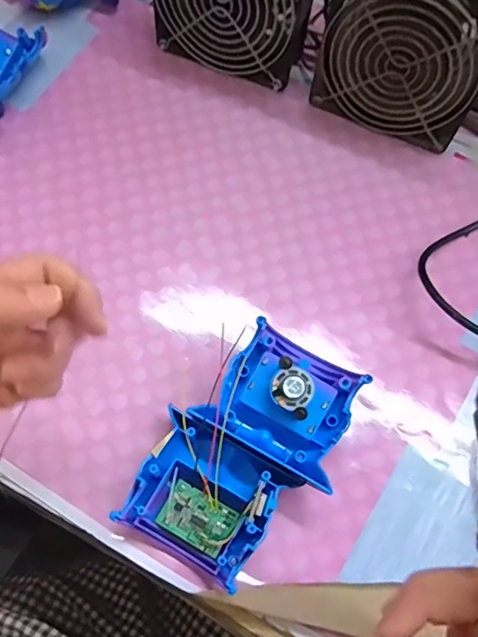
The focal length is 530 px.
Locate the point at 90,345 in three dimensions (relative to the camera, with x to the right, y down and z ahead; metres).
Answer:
(-0.105, 0.020, 0.368)

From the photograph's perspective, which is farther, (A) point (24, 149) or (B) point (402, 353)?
(A) point (24, 149)

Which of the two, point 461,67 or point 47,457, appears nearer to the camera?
point 47,457

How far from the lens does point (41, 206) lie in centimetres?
41.7

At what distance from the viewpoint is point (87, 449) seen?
33.9 centimetres

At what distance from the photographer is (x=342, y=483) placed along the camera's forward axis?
1.120ft

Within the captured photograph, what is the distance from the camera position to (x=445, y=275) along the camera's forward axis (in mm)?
414

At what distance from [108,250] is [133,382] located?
10.9 cm

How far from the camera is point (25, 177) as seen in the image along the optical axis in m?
0.425

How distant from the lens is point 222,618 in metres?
0.311

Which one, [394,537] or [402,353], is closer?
[394,537]

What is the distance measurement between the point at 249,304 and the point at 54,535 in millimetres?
719

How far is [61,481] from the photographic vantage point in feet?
1.080

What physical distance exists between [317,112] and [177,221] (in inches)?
6.20

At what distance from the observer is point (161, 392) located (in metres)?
0.360

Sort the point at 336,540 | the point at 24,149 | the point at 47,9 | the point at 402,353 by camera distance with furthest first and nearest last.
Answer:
the point at 47,9
the point at 24,149
the point at 402,353
the point at 336,540

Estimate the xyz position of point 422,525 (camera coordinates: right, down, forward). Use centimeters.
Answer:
(11.7, 13.3, 33.3)

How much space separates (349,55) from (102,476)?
0.351m

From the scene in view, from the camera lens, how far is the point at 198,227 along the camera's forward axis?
1.368 feet

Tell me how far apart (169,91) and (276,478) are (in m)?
0.336

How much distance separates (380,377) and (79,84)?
1.138 ft

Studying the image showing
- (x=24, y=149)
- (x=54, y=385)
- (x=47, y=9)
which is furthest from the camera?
(x=47, y=9)

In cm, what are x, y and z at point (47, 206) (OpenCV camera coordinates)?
(-15.0, -8.6, 41.8)
